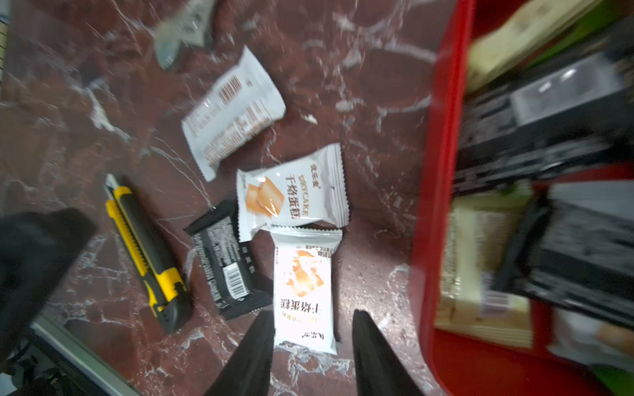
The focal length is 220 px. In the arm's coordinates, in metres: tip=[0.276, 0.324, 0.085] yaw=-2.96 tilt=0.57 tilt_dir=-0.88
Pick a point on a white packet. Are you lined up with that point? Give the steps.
White packet: at (243, 105)
Spot straight below the gripper: (342, 270)
Gap right in the image ≈ -0.073 m
Gap up in the image ≈ 0.116 m
Image right, in the arm's axes = (cos(yaw), sin(yaw)) = (cos(-2.96), sin(-2.96)) = (-0.984, -0.181)
Image up, in the arm's axes = (-sin(yaw), cos(yaw)) = (0.181, -0.984)
Move = gap right × image right + gap up × image up = -0.073 × (-0.984, -0.181) + 0.116 × (0.181, -0.984) = (0.093, -0.101) m
New position = tip + move = (0.276, 0.324) + (0.093, -0.101) = (0.369, 0.223) m
Length of the move = √(0.093² + (-0.101)²) = 0.137 m
Lined up (within 0.02 m)? 0.137 ≥ 0.02, so no
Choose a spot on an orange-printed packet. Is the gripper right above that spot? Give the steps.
Orange-printed packet: at (304, 248)
Spot straight below the gripper: (342, 270)
Gap right in the image ≈ -0.024 m
Gap up in the image ≈ 0.017 m
Image right, in the arm's axes = (cos(yaw), sin(yaw)) = (cos(-2.96), sin(-2.96)) = (-0.984, -0.181)
Image up, in the arm's axes = (-sin(yaw), cos(yaw)) = (0.181, -0.984)
Move = gap right × image right + gap up × image up = -0.024 × (-0.984, -0.181) + 0.017 × (0.181, -0.984) = (0.027, -0.012) m
New position = tip + move = (0.276, 0.324) + (0.027, -0.012) = (0.303, 0.312) m
Length of the move = √(0.027² + (-0.012)²) = 0.030 m
Lined up (within 0.02 m)? 0.030 ≥ 0.02, so no
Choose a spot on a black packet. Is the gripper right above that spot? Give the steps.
Black packet: at (241, 287)
Spot straight below the gripper: (342, 270)
Gap right in the image ≈ -0.078 m
Gap up in the image ≈ -0.015 m
Image right, in the arm's axes = (cos(yaw), sin(yaw)) = (cos(-2.96), sin(-2.96)) = (-0.984, -0.181)
Image up, in the arm's axes = (-sin(yaw), cos(yaw)) = (0.181, -0.984)
Move = gap right × image right + gap up × image up = -0.078 × (-0.984, -0.181) + (-0.015) × (0.181, -0.984) = (0.074, 0.029) m
New position = tip + move = (0.276, 0.324) + (0.074, 0.029) = (0.350, 0.353) m
Length of the move = √(0.074² + 0.029²) = 0.079 m
Lined up (within 0.02 m)? 0.079 ≥ 0.02, so no
